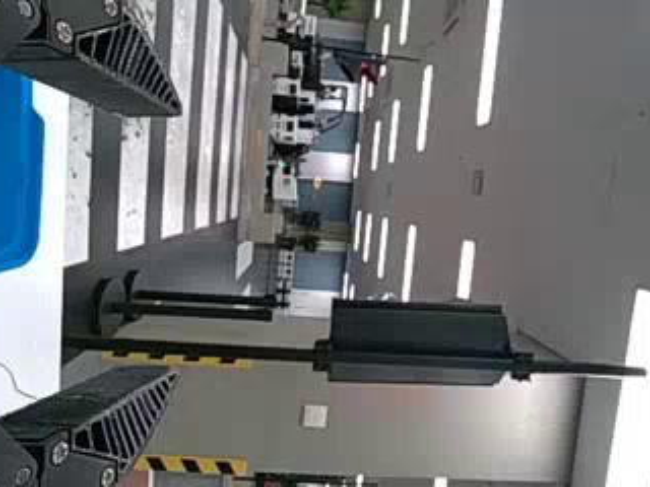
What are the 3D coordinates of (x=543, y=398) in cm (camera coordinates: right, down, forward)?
(122.2, 87.1, 241.5)

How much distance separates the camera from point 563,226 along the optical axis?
2.764 m

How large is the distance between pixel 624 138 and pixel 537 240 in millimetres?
976

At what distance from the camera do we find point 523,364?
5.287 feet

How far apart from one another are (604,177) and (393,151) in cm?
609.8

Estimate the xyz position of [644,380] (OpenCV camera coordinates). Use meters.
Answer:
(1.514, 0.650, 2.020)

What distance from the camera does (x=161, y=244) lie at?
305.4 centimetres

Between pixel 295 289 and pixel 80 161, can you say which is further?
pixel 295 289

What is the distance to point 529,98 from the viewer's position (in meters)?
3.334

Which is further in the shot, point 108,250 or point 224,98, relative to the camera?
point 224,98

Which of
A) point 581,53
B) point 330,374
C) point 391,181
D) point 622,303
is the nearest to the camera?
point 330,374

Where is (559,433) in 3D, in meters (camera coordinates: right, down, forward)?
(1.326, 1.076, 2.433)

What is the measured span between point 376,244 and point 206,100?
17.974 feet

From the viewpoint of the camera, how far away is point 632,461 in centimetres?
205.9

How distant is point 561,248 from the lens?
9.124 ft

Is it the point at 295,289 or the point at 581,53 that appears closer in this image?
the point at 581,53

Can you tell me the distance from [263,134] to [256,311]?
15.699 feet

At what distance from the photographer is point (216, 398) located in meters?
2.326

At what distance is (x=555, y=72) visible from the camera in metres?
2.978

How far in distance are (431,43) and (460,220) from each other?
10.017ft

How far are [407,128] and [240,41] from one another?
3.168m

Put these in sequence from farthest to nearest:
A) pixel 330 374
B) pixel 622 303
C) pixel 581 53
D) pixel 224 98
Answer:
pixel 224 98 → pixel 581 53 → pixel 622 303 → pixel 330 374

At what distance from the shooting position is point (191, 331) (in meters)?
2.425
